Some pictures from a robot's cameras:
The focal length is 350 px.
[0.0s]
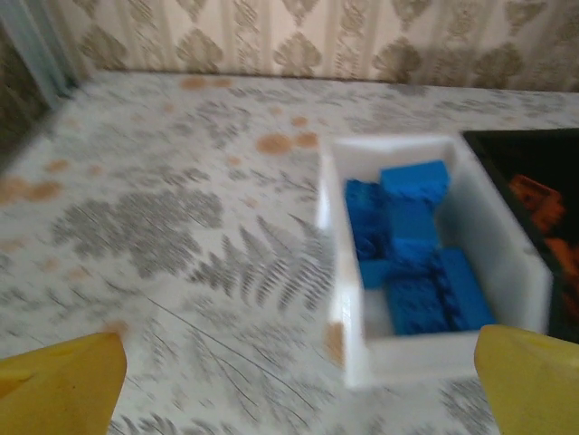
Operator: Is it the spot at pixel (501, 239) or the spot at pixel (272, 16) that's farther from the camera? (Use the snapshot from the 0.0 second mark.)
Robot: the spot at pixel (272, 16)
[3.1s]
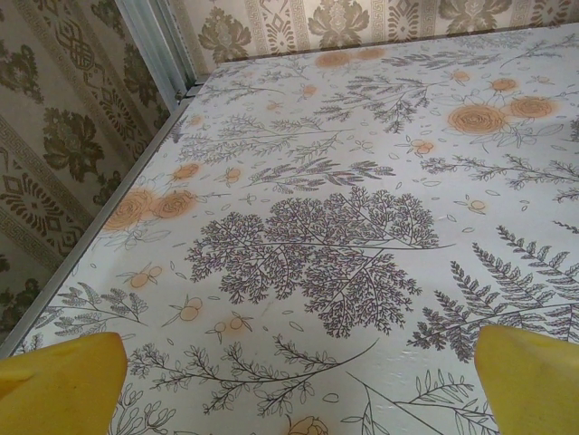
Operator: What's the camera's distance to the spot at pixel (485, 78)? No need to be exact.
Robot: about 12 inches
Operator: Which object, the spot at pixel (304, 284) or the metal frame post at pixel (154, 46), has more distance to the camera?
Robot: the metal frame post at pixel (154, 46)
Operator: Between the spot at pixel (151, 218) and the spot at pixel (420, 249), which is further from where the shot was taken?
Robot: the spot at pixel (151, 218)
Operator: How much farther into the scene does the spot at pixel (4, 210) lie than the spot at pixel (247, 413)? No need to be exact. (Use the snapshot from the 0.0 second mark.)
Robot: about 4 inches
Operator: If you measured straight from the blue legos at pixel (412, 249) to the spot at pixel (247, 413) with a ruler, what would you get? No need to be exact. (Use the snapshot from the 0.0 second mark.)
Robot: about 6 inches
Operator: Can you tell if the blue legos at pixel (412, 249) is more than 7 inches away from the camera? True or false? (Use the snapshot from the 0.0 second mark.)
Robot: true
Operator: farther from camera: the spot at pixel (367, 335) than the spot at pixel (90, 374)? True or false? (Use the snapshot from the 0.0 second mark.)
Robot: true
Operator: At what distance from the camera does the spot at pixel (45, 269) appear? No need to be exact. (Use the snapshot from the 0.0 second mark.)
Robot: about 11 inches
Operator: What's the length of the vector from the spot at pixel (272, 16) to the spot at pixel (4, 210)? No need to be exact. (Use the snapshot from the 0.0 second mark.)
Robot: about 15 inches
